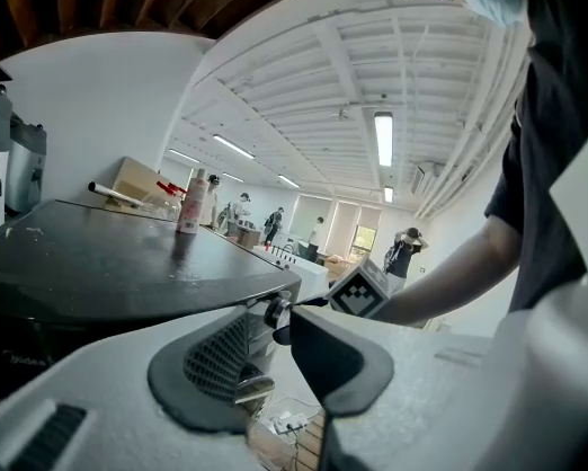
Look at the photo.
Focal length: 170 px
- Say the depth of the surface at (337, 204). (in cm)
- The camera is 443.7 centimetres from the surface at (337, 204).
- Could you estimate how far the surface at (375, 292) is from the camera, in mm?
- Maybe 218 millimetres.
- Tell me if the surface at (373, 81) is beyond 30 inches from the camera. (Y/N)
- Y.
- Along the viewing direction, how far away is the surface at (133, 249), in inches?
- Approximately 9.1 inches.
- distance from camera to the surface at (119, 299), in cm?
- 12.0 centimetres or so.
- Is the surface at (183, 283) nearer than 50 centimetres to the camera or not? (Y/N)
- Y.
